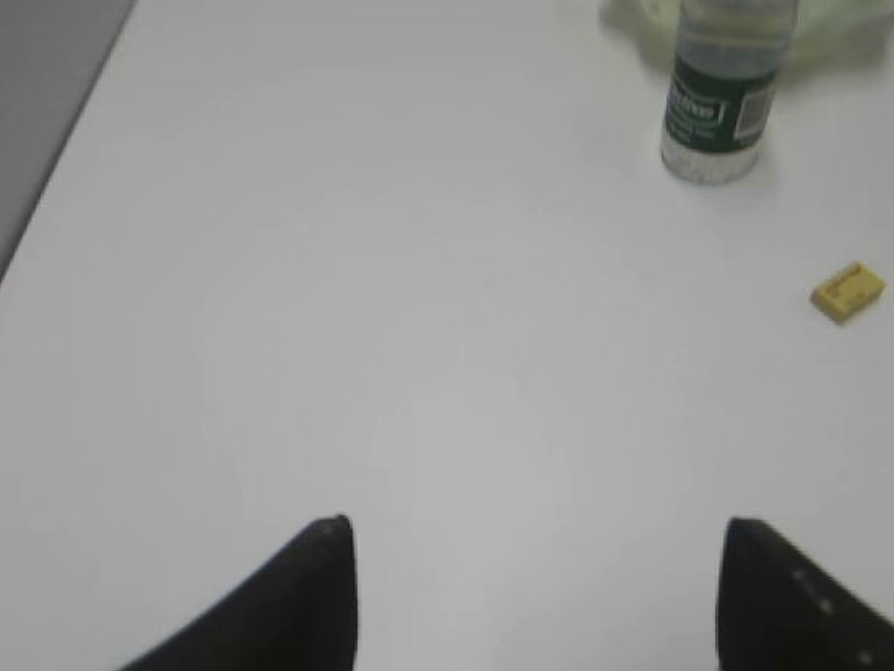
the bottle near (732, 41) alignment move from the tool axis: 102 mm to the right / 78 mm up
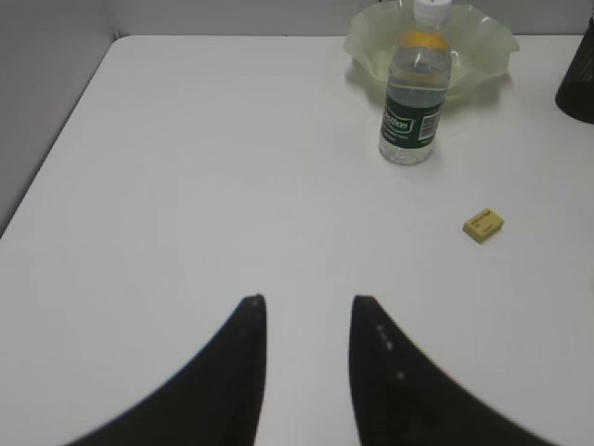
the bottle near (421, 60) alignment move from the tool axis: 111 mm to the right / 47 mm up
